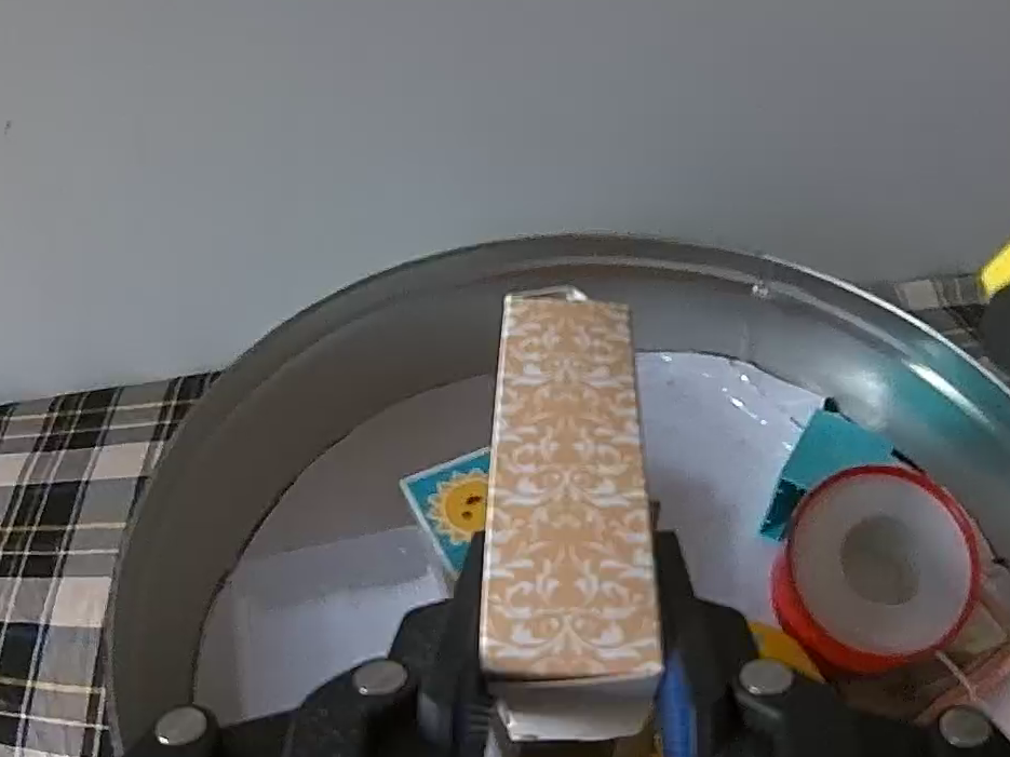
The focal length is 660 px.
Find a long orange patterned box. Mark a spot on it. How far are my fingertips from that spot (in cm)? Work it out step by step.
Where the fingertips would meet: at (570, 559), depth ≈ 13.1 cm
Long orange patterned box: at (569, 501), depth ≈ 10.2 cm
Ahead = object depth - fingertip depth = 10.2 - 13.1 = -2.9 cm
Right of the fingertips ≈ 0.0 cm
Down from the fingertips ≈ -1.7 cm
Straight-line distance = √(ahead² + right² + down²) = √((-2.9)² + 0.0² + (-1.7)²) = 3.4 cm
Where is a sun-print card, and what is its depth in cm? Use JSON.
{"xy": [450, 501], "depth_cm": 17.8}
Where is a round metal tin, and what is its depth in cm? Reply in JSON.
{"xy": [179, 469], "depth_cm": 15.2}
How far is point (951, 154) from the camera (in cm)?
30.6
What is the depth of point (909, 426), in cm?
22.6
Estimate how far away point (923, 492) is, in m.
0.158
